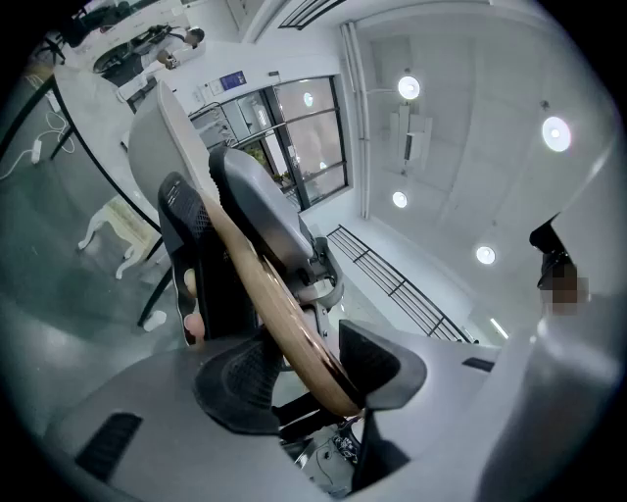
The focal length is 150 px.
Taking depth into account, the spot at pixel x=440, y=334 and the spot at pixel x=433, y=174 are 3.29 m apart.
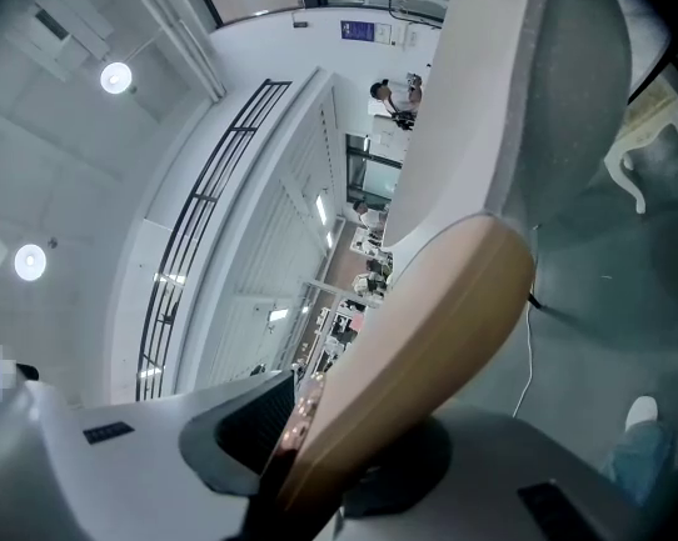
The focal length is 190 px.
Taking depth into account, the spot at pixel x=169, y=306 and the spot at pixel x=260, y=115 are 2.76 m apart.
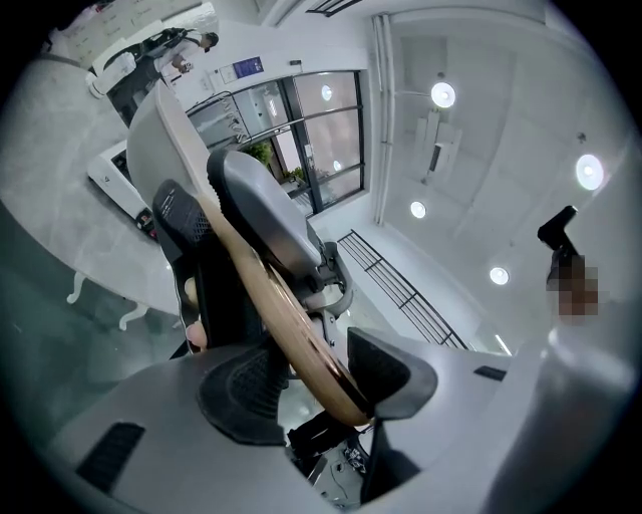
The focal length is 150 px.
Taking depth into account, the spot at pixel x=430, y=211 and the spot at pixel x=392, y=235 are 1.31 m apart.
